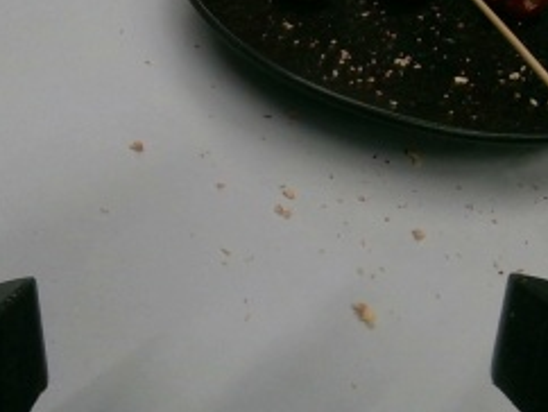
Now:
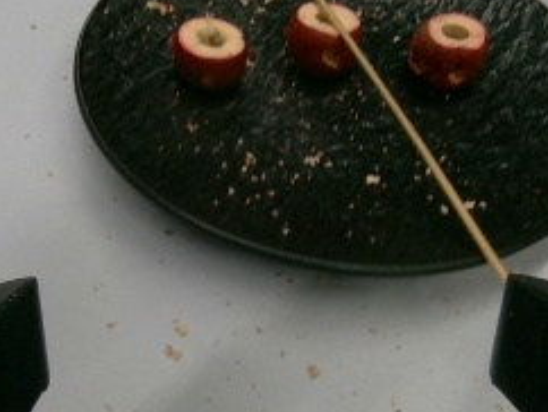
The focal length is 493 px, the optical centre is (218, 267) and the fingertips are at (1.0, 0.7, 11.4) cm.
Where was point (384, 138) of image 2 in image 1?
[466, 51]
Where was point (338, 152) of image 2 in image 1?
[425, 58]
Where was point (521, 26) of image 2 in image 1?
out of view
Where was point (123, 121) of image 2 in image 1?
[227, 10]
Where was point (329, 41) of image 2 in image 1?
out of view
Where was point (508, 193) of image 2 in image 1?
out of view
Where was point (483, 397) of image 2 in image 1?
out of view
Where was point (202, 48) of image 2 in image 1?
out of view
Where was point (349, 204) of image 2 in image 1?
[444, 95]
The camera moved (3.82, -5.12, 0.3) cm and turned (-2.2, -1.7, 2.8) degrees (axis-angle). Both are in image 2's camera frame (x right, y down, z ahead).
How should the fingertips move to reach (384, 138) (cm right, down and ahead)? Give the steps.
Match in image 1: (466, 51)
Lens distortion: small
Without the rotation = (466, 51) rotated by (2.2, 1.7, -2.8) degrees = (478, 12)
Parallax in y = 12 - 138 = -126 px
Pixels from centre = 12 - 267 = -255 px
Depth = (focal length * move down - pixels from centre * move ahead) / parallax = (493 * (-5.12) - (-255) * 0.3) / (-126) = (-2524.16 - (-76.5)) / (-126) = -2447.66 / (-126) = 19.4 cm
Right of the camera = (x - centre x) * depth / focal length = (384 - 218) * 19.4 / 493 = 6.5 cm
Down from the camera = (y - centre y) * depth / focal length = (138 - 267) * 19.4 / 493 = -5.1 cm
From the fingertips = (right, down, depth) - fingertips = (6.5, -5.1, 19.4) - (1.0, 0.7, 11.4) = (5.5, -5.8, 8.0) cm
If I closed now, would that point be between the fingertips? no
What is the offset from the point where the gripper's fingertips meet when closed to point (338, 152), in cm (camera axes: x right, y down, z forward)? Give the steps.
Match in image 1: (425, 58)
Lens distortion: small
Without the rotation = (425, 58) rotated by (2.2, 1.7, -2.8) degrees = (435, 22)
Parallax in y = 22 - 152 = -130 px
Pixels from centre = 22 - 267 = -245 px
Depth = (focal length * move down - pixels from centre * move ahead) / parallax = (493 * (-5.12) - (-245) * 0.3) / (-130) = (-2524.16 - (-73.5)) / (-130) = -2450.66 / (-130) = 18.9 cm
Right of the camera = (x - centre x) * depth / focal length = (338 - 218) * 18.9 / 493 = 4.6 cm
Down from the camera = (y - centre y) * depth / focal length = (152 - 267) * 18.9 / 493 = -4.4 cm
From the fingertips = (right, down, depth) - fingertips = (4.6, -4.4, 18.9) - (1.0, 0.7, 11.4) = (3.6, -5.1, 7.5) cm
If I closed now, would that point be between the fingertips? no
